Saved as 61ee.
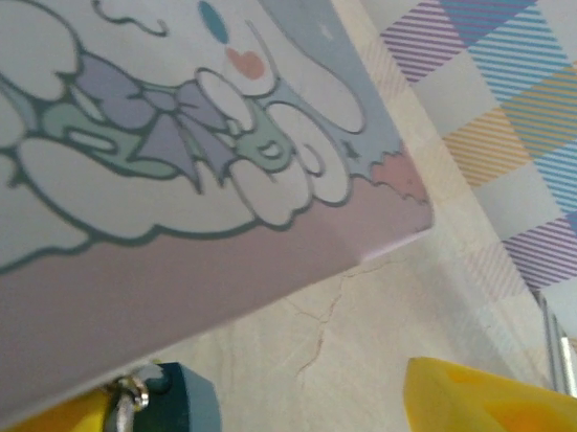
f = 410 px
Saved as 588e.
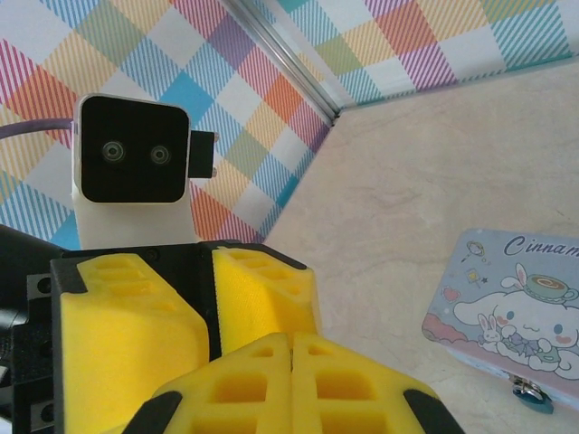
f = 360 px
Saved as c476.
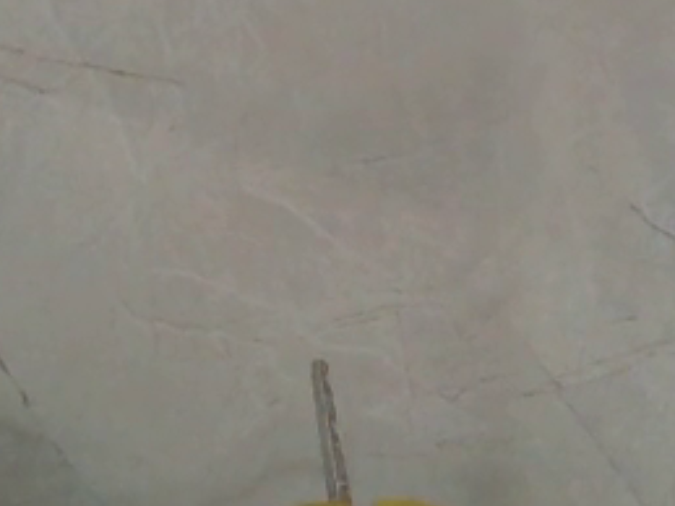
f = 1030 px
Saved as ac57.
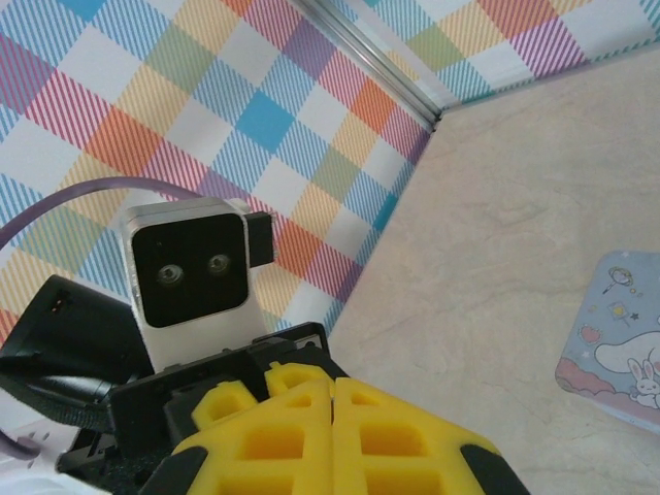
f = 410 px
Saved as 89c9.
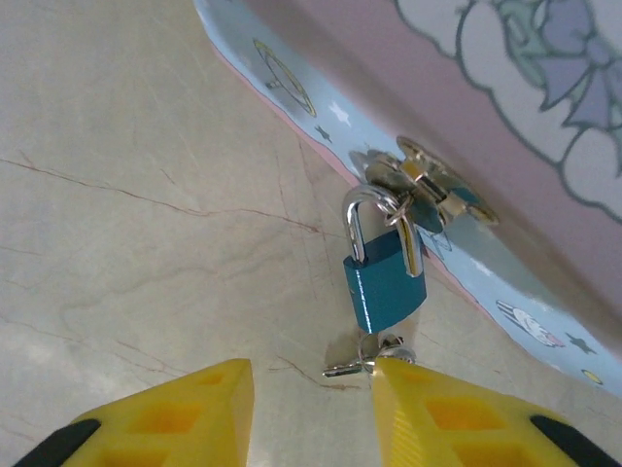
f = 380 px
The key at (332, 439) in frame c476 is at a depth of one hundred seventy-eight millimetres.
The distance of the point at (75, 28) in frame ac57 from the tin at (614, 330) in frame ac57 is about seven hundred ninety-one millimetres.
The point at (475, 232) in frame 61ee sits four hundred sixty-three millimetres from the camera.
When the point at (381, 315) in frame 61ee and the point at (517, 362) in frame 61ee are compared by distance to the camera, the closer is the point at (381, 315) in frame 61ee.
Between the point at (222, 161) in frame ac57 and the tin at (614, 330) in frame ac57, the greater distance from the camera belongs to the point at (222, 161) in frame ac57.
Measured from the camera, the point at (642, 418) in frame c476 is one hundred sixty-eight millimetres away.
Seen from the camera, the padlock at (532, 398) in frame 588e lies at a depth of three hundred millimetres.
